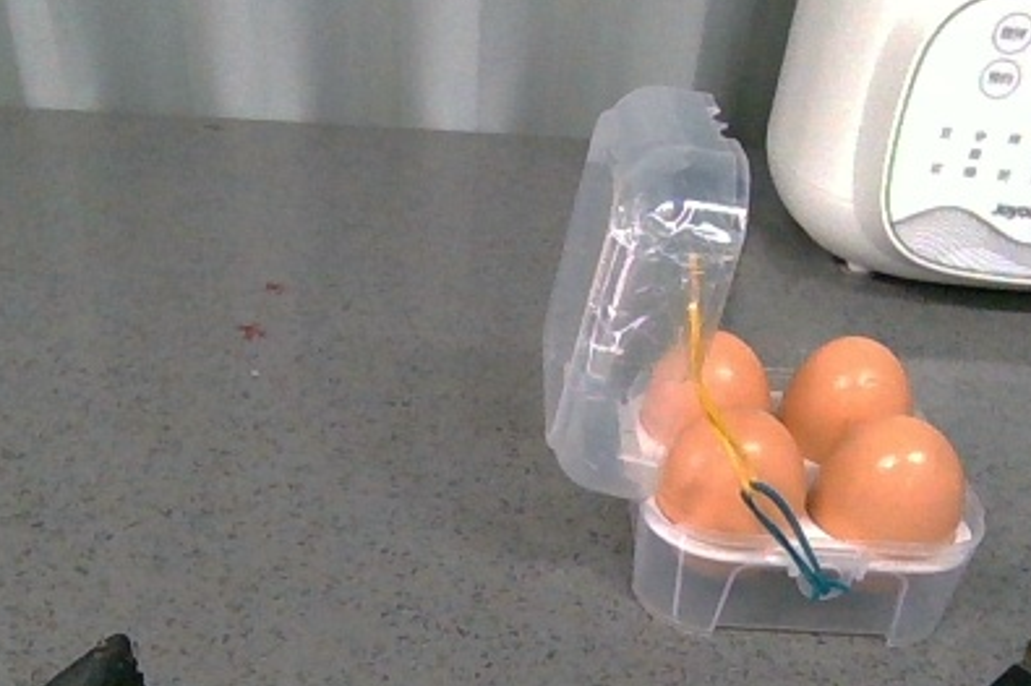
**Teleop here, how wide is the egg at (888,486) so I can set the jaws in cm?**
roughly 4.0 cm

